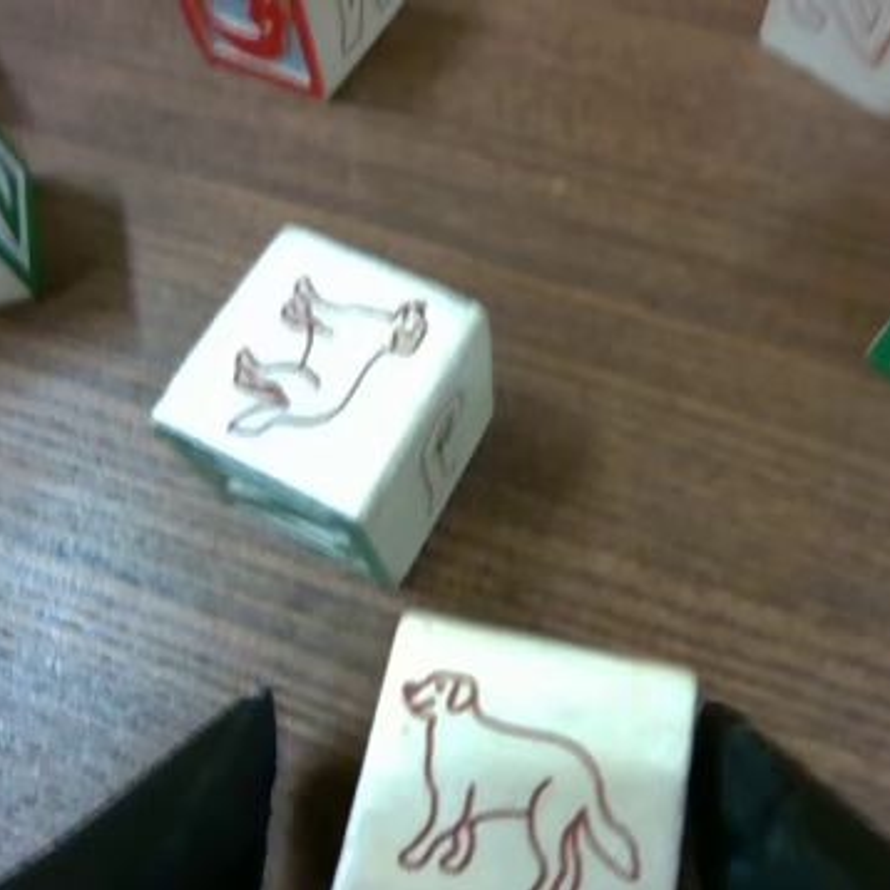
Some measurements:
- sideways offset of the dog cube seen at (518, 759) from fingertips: 0.4 cm to the right.
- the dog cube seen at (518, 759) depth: 7.8 cm.
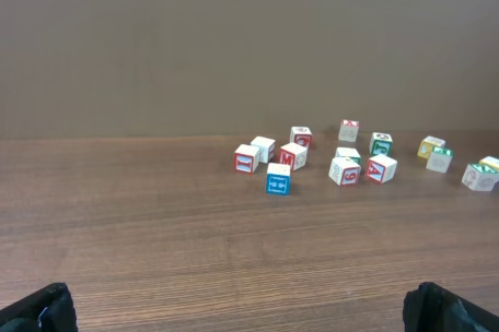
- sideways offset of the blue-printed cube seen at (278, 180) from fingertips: 4.2 cm to the right.
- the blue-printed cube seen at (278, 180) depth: 46.1 cm.
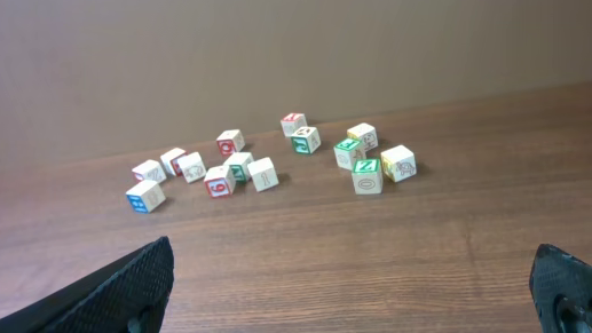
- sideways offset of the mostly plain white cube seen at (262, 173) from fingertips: 11.8 cm to the left.
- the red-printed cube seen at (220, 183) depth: 48.6 cm.
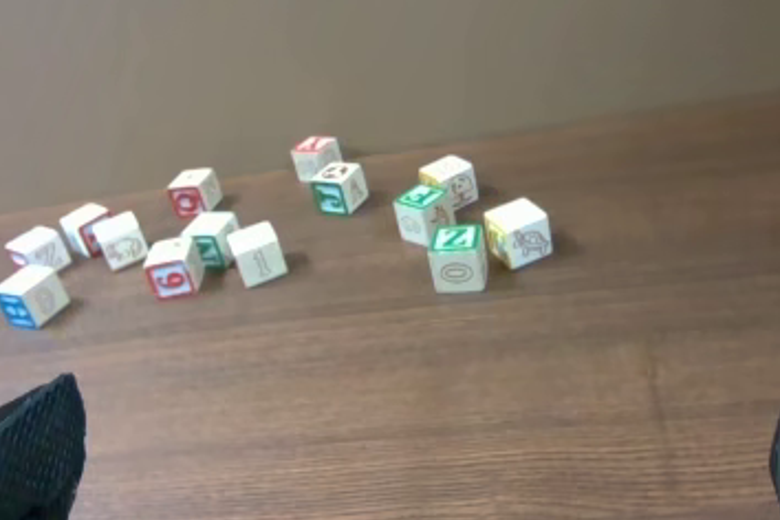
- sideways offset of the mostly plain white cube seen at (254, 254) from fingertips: 11.9 cm to the left.
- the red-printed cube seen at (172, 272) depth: 48.6 cm.
